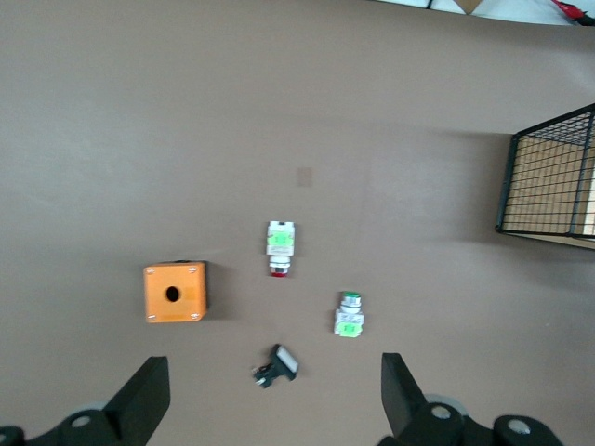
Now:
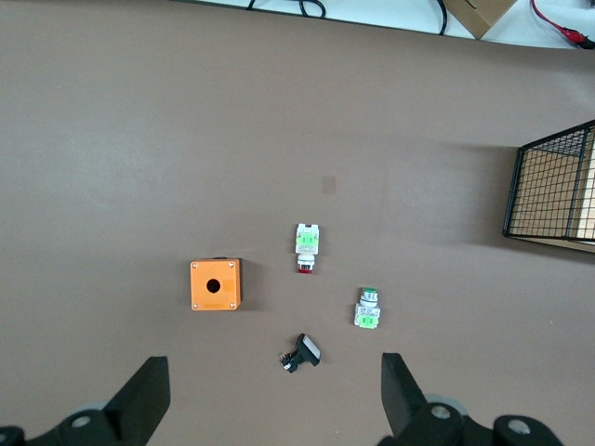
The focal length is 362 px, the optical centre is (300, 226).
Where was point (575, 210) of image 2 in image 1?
[580, 203]
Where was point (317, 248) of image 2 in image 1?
[292, 248]
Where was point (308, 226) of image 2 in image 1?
[281, 223]
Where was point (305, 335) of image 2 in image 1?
[280, 346]
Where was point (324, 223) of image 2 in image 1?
[300, 220]
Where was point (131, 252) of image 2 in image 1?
[79, 256]
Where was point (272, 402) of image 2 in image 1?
[244, 422]
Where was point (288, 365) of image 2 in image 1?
[262, 380]
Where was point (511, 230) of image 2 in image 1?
[506, 226]
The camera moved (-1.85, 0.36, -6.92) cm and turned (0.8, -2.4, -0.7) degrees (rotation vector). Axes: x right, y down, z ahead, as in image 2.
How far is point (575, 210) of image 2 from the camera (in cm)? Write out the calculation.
Same point in image 1: (580, 203)
Lens distortion: small
Corrected for the turn = (580, 203) rotated by (-0.8, 2.4, 0.7) degrees = (605, 211)
Shift in x = 605 - 575 = 30 px
Pixels from centre = 605 - 300 = 305 px
Depth = (focal length * move right - pixels from centre * move ahead) / shift = (362 * (-1.85) - 305 * (-6.92)) / 30 = (-669.7 - (-2110.6)) / 30 = 1440.9 / 30 = 48.0 cm
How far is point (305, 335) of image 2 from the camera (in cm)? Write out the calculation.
Same point in image 1: (280, 346)
Lens distortion: small
Corrected for the turn = (280, 346) rotated by (-0.8, 2.4, 0.7) degrees = (294, 351)
Shift in y = 351 - 335 = 16 px
Pixels from centre = 351 - 226 = 125 px
Depth = (focal length * move down - pixels from centre * move ahead) / shift = (362 * 0.36 - 125 * (-6.92)) / 16 = (130.32 - (-865)) / 16 = 995.32 / 16 = 62.2 cm
